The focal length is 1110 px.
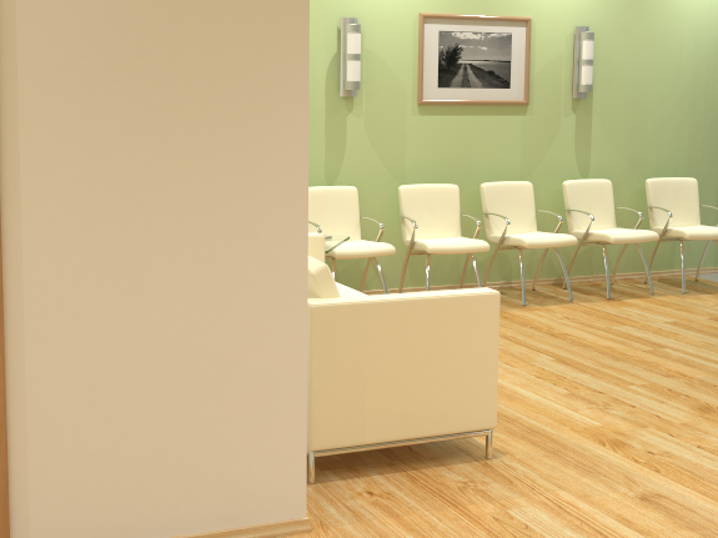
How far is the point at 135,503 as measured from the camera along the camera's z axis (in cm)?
376

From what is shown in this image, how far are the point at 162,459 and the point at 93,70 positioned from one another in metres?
1.33

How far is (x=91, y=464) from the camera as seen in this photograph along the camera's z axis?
368 cm

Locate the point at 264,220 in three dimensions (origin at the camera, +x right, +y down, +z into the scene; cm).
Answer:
(-33, -17, 379)

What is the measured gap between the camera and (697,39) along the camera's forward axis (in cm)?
951

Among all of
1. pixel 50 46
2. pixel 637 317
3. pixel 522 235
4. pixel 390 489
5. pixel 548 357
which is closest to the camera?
pixel 50 46

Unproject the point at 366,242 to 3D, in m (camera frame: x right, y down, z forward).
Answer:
(0.05, -0.19, 8.00)

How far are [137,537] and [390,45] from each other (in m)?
5.35

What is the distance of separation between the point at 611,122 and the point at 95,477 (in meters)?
6.61

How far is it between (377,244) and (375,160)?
0.87 meters

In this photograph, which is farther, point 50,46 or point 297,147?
point 297,147

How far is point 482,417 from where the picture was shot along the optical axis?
15.7 ft

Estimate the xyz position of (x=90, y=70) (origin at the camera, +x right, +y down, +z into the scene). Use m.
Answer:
(-0.85, -0.63, 3.48)

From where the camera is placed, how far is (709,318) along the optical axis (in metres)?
7.93

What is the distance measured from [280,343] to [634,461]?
1.85 metres

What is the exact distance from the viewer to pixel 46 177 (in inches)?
137

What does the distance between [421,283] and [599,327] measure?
1.67 metres

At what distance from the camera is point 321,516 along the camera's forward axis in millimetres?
4178

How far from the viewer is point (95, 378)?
143 inches

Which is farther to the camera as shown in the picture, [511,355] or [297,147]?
[511,355]

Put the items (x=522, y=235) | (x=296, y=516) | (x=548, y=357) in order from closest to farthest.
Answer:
(x=296, y=516) < (x=548, y=357) < (x=522, y=235)

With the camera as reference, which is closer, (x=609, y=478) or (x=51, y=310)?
(x=51, y=310)

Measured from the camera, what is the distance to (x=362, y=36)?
8.25 m
